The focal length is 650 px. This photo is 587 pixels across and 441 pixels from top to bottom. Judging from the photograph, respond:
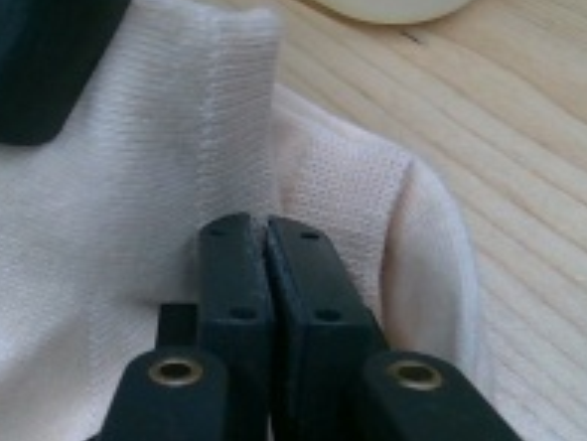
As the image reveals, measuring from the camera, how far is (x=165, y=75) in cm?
7.6

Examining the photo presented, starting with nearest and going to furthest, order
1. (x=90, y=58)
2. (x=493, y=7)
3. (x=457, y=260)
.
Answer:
(x=90, y=58), (x=457, y=260), (x=493, y=7)

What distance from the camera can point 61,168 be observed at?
7.5cm

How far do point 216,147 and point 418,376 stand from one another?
0.127 ft

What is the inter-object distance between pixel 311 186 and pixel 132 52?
0.043 metres

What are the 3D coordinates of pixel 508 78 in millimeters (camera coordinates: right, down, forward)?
(48, -32, 156)

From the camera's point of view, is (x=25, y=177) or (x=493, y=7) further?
(x=493, y=7)

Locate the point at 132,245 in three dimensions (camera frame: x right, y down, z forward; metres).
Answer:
(-0.021, 0.003, 0.083)

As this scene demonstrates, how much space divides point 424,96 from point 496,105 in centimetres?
1.5

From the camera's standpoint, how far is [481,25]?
0.542ft

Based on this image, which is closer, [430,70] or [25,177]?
[25,177]

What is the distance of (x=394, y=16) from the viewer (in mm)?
154

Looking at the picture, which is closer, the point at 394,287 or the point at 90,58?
the point at 90,58

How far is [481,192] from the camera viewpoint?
0.139 m

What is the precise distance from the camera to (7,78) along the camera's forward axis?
68 mm

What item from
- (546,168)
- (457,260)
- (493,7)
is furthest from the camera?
(493,7)

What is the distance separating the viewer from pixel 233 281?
0.256 feet

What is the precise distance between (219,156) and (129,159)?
0.013 m

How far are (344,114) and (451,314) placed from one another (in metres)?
0.059

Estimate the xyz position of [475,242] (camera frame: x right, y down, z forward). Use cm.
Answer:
(3.5, 0.5, 13.3)

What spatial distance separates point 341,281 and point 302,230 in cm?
1.6

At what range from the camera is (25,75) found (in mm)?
70

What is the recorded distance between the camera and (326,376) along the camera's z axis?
0.069m
